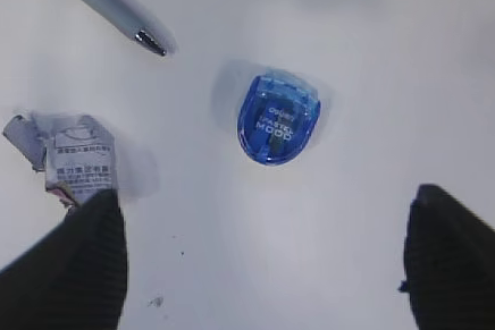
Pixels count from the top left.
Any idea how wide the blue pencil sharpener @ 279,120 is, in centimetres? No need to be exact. 4cm
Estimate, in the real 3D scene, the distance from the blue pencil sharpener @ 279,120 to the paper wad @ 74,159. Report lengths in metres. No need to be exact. 0.10m
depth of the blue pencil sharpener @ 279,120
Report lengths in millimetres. 267mm
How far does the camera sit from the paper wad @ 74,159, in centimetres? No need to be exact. 26cm
